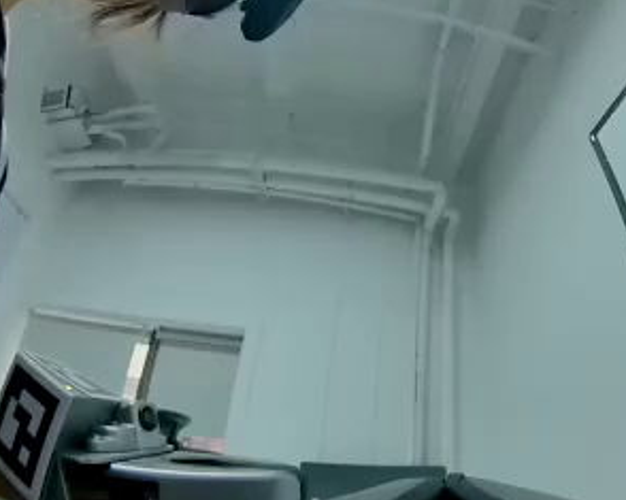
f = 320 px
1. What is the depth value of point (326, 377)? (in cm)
184.9 centimetres.
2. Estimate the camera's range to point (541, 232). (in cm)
124.1 centimetres.
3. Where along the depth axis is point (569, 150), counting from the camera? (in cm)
108.0 centimetres.
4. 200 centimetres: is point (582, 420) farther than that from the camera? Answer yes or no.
No.
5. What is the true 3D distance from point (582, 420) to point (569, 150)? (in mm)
1132 millimetres.
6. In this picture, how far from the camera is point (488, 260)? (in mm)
1903 millimetres.
